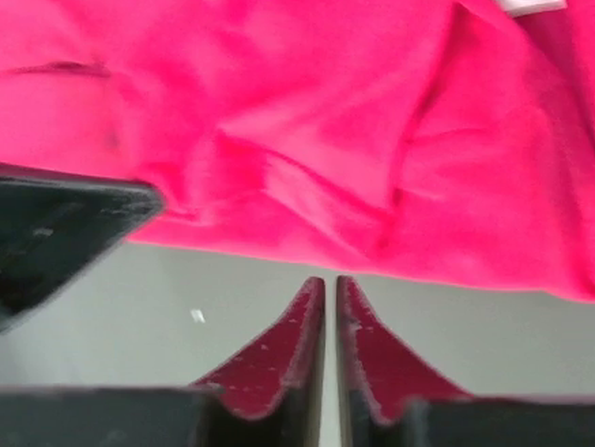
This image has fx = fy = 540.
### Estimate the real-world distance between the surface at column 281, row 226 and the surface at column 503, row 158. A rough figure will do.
About 11 centimeters

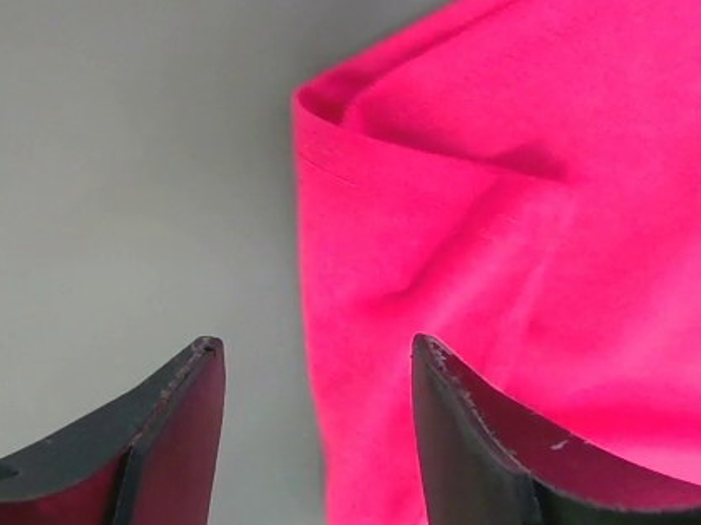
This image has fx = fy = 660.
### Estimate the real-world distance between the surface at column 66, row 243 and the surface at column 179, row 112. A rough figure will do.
About 5 centimeters

